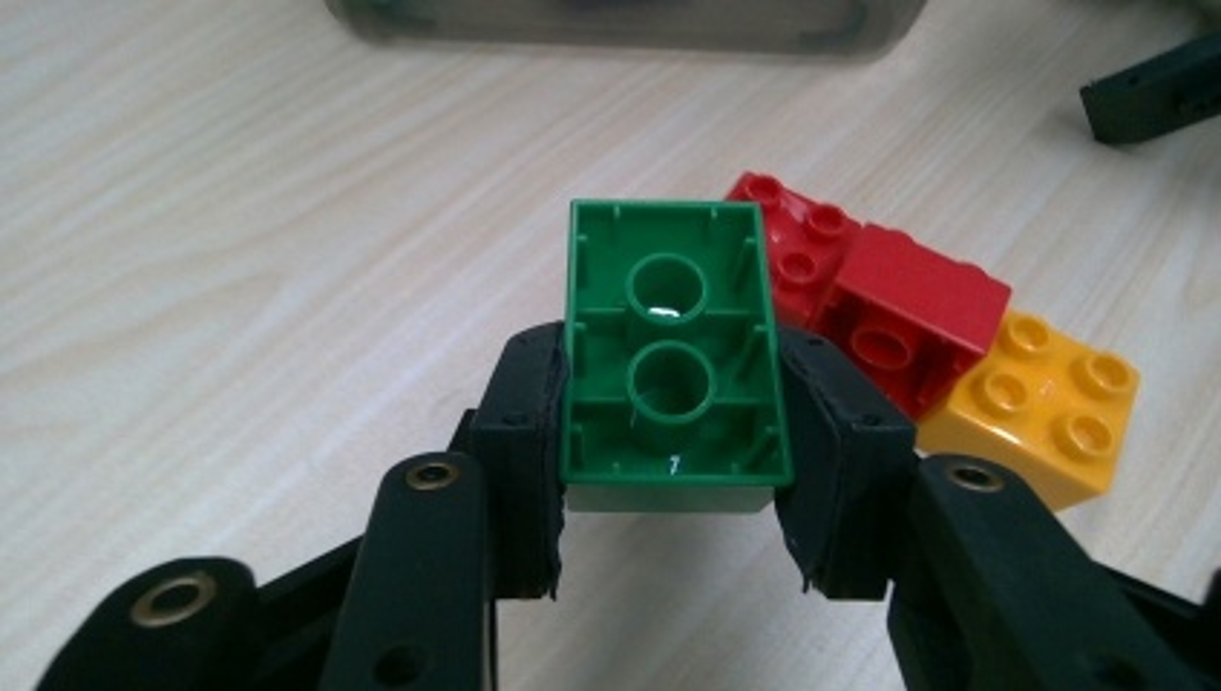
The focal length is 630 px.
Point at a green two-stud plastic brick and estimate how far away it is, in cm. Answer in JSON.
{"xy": [675, 439], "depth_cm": 9.1}
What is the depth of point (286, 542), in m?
0.130
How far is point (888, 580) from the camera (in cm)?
7.7
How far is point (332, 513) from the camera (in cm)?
13.3
